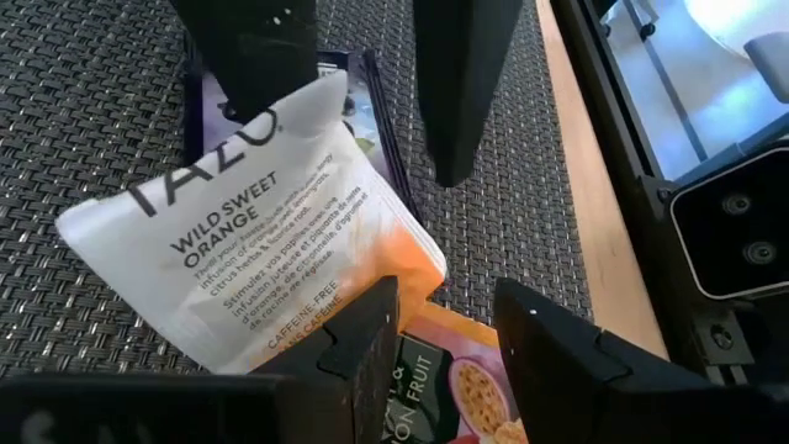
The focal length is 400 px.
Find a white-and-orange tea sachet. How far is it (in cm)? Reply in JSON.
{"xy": [248, 234], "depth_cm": 7.8}
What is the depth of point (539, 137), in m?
0.146
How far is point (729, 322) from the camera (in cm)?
13.7
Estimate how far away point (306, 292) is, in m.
0.086
